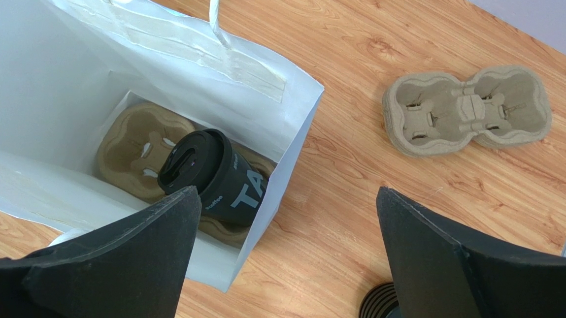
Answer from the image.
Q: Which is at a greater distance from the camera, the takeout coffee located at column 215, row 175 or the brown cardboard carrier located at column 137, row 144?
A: Between the takeout coffee located at column 215, row 175 and the brown cardboard carrier located at column 137, row 144, the greater distance from the camera belongs to the brown cardboard carrier.
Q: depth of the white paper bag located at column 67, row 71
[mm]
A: In this image, the depth of the white paper bag located at column 67, row 71 is roughly 278 mm.
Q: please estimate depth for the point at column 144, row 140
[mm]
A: The point at column 144, row 140 appears at a camera distance of 414 mm.
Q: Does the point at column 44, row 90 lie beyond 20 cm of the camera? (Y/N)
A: Y
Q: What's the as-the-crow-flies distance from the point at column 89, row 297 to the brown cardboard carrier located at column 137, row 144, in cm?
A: The brown cardboard carrier located at column 137, row 144 lies at a distance from the point at column 89, row 297 of about 36.7 cm.
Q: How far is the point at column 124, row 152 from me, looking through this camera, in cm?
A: In camera coordinates, the point at column 124, row 152 has a depth of 39.0 cm.
